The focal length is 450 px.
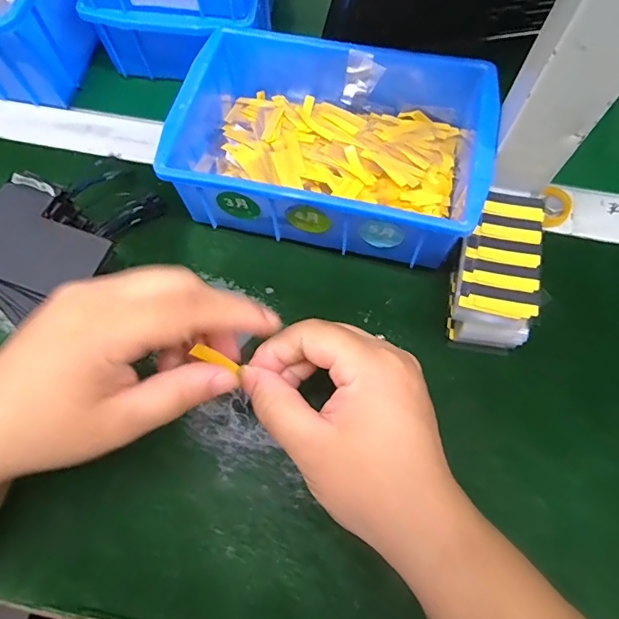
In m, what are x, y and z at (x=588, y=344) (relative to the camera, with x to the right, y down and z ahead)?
(0.187, 0.023, 0.305)

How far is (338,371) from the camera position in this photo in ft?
0.62

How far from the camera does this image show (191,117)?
0.30 m

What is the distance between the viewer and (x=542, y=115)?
241 millimetres

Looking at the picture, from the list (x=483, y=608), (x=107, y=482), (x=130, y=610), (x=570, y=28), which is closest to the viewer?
(x=483, y=608)

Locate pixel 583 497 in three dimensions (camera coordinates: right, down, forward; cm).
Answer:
(15.7, 10.8, 26.0)

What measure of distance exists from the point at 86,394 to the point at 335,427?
97mm

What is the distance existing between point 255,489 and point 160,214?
203 mm

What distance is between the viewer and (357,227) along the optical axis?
28.3 cm

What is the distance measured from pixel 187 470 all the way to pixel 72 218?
181mm

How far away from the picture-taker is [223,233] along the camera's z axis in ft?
1.08

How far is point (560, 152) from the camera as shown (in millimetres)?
263

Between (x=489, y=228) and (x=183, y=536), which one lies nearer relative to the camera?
(x=183, y=536)

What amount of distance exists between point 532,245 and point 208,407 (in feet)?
0.74

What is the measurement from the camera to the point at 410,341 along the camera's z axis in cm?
29.8

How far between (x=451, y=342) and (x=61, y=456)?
0.738 ft

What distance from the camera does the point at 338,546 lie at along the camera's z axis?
255mm

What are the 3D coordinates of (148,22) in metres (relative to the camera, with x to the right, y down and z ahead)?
(-0.118, -0.211, 0.335)

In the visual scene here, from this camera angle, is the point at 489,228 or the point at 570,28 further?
the point at 489,228

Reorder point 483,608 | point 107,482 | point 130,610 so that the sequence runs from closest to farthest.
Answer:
point 483,608 < point 130,610 < point 107,482

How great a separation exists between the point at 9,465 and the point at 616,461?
316 millimetres

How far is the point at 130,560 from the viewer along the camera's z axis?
256 millimetres

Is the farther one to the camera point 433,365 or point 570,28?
point 433,365
